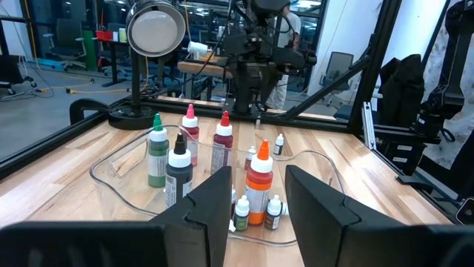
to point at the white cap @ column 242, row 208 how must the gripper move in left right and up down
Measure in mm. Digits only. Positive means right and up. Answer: [-6, -143]
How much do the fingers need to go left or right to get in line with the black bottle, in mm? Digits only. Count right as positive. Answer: -76
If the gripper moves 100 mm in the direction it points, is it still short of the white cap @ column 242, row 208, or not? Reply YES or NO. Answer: YES
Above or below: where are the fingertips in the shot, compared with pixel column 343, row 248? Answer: above
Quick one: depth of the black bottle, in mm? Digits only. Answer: 261
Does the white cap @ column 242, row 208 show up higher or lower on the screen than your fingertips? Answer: lower
